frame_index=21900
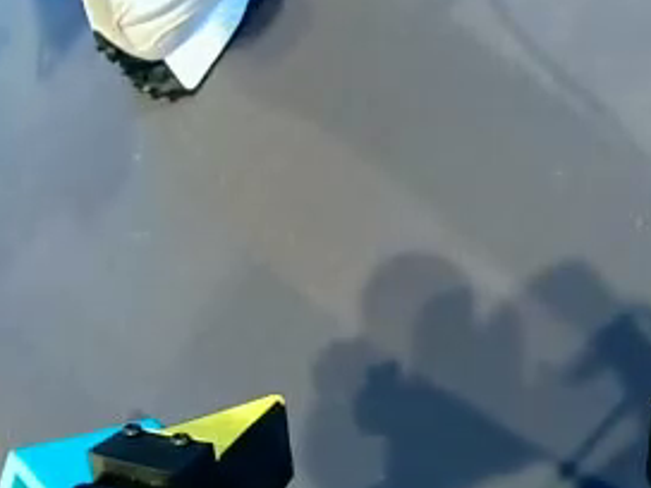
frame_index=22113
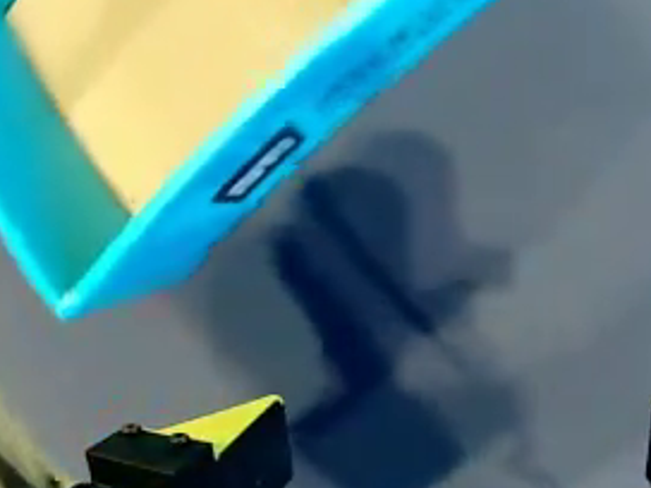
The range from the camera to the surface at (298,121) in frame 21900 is thirty-five centimetres.
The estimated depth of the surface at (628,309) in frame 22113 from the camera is thirty-two centimetres.
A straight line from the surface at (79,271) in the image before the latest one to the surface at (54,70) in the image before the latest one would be twenty centimetres long.
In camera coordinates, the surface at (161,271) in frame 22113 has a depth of twenty-nine centimetres.
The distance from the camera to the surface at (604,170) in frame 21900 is thirty centimetres.
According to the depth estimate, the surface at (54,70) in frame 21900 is forty-three centimetres from the camera.
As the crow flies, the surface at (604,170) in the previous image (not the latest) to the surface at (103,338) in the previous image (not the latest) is thirty-nine centimetres.
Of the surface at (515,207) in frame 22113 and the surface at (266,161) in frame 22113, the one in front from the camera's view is the surface at (266,161) in frame 22113.
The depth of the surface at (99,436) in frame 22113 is thirty-seven centimetres.
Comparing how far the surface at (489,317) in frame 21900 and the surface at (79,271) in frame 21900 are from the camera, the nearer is the surface at (489,317) in frame 21900.
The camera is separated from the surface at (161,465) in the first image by seven centimetres.
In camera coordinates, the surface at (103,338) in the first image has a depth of thirty-six centimetres.
